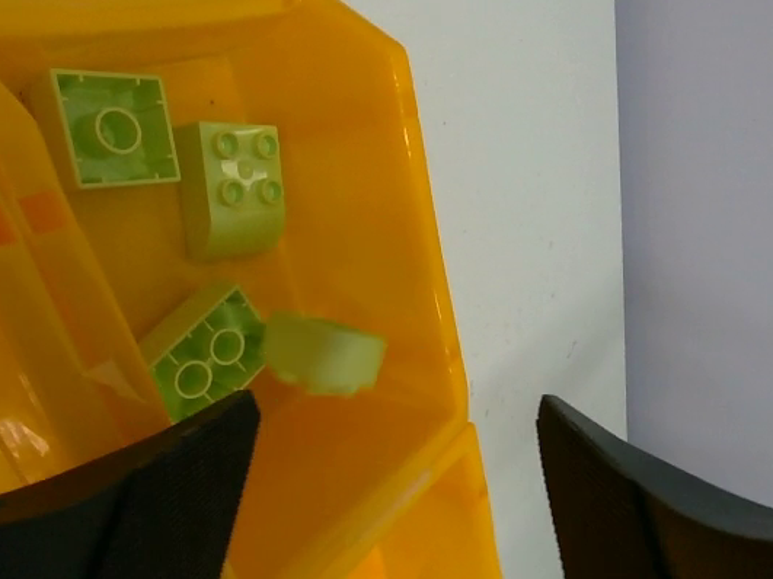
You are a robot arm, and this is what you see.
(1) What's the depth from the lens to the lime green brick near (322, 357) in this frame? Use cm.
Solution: 19.1 cm.
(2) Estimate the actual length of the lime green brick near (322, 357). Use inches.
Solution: 1.7 in.
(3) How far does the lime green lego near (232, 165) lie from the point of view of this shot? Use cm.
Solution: 19.5 cm.
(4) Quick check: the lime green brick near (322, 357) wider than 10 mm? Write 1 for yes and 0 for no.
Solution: 1
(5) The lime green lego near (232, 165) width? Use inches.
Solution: 1.4 in.
